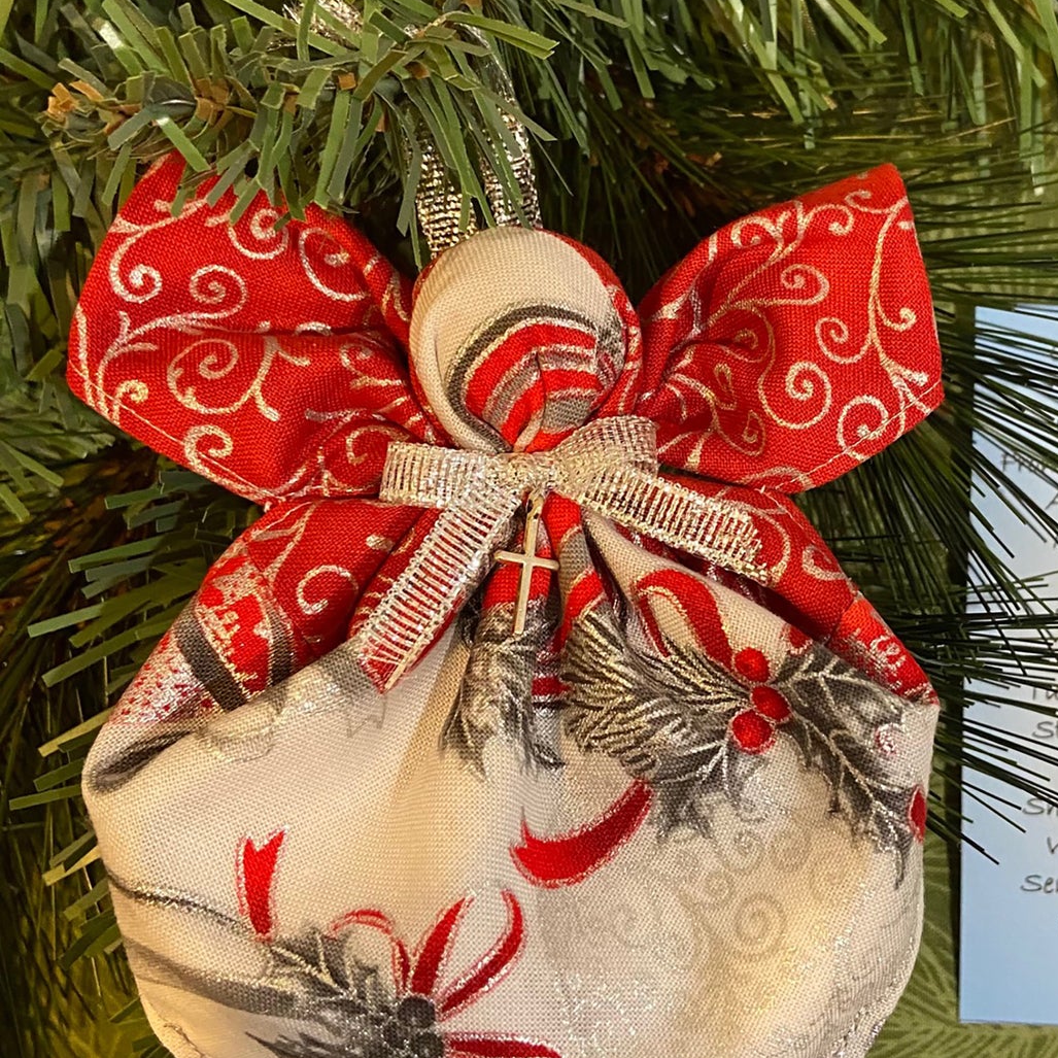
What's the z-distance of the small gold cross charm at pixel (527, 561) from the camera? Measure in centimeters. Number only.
24.1
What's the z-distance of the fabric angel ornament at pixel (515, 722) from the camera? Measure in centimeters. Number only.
23.7
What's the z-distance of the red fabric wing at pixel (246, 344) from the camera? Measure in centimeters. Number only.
23.9
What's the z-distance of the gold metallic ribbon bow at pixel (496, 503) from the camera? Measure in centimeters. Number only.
24.1
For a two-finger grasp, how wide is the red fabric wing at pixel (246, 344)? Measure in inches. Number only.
1.8
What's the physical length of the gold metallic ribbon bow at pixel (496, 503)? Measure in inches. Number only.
1.9
